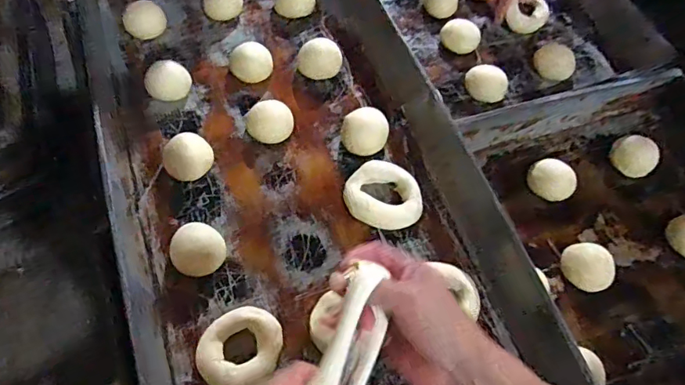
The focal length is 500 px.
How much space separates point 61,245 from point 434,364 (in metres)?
0.522

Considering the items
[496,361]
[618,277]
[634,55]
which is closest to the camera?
[496,361]

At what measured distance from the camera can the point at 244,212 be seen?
55.3 centimetres

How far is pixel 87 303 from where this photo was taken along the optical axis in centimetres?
61.4

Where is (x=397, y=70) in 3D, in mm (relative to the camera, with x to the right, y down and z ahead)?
(66, -155, 655)

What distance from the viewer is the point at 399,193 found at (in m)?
0.582

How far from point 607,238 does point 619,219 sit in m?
0.038

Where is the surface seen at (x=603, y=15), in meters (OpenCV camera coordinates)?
(0.400, -0.274, 0.848)

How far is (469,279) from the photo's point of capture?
537mm

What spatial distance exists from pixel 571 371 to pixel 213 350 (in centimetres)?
32.3

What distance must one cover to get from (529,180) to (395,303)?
0.401m

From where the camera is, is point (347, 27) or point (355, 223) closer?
point (355, 223)

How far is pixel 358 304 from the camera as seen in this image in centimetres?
35.0

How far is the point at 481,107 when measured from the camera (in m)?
0.769

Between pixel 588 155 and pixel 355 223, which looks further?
pixel 588 155

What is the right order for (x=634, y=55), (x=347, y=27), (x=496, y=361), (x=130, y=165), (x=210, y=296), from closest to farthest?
1. (x=496, y=361)
2. (x=210, y=296)
3. (x=130, y=165)
4. (x=347, y=27)
5. (x=634, y=55)

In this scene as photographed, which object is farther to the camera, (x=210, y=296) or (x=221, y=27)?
(x=221, y=27)

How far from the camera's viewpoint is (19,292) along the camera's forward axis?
1.986ft

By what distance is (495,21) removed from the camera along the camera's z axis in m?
0.862

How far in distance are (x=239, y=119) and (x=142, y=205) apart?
164mm

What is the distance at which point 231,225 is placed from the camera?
21.41 inches

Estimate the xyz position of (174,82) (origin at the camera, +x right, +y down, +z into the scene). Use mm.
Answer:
(-218, -142, 622)

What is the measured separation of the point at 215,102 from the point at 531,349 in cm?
45.4
